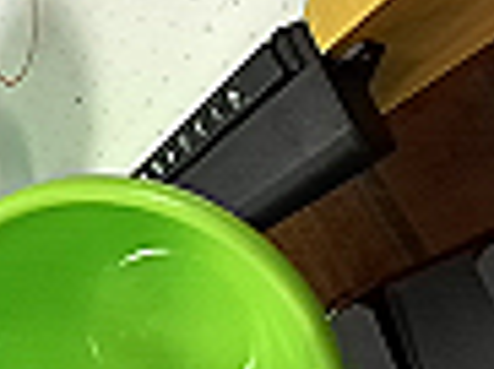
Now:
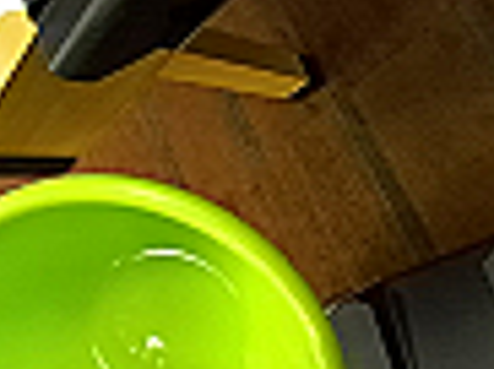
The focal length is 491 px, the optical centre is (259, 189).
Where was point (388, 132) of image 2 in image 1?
[408, 195]
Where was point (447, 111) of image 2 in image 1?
[469, 176]
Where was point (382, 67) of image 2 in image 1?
[398, 129]
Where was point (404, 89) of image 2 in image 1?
[422, 152]
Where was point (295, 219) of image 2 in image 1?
[317, 276]
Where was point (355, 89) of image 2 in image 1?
hidden
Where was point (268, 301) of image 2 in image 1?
moved
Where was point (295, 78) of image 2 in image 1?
hidden
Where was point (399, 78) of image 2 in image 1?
[416, 141]
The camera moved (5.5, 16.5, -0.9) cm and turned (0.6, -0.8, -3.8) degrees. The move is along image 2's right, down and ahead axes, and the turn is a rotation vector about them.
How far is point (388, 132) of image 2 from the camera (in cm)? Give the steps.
Same point in image 1: (408, 195)
Lens distortion: small
Without the rotation = (408, 195) rotated by (-0.6, 0.8, 3.8) degrees = (415, 210)
Shift in y = 210 - 132 = 78 px
Pixels from centre = 210 - 189 = 21 px
Depth = (focal length * move down - pixels from centre * move ahead) / shift = (491 * 16.5 - 21 * (-0.9)) / 78 = (8101.5 - (-18.9)) / 78 = 8120.4 / 78 = 104.1 cm
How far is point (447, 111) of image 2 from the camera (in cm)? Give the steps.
Same point in image 1: (469, 176)
Lens distortion: small
Without the rotation = (469, 176) rotated by (-0.6, 0.8, 3.8) degrees = (477, 195)
Shift in y = 195 - 111 = 84 px
Pixels from centre = 195 - 189 = 6 px
Depth = (focal length * move down - pixels from centre * move ahead) / shift = (491 * 16.5 - 6 * (-0.9)) / 84 = (8101.5 - (-5.4)) / 84 = 8106.9 / 84 = 96.5 cm
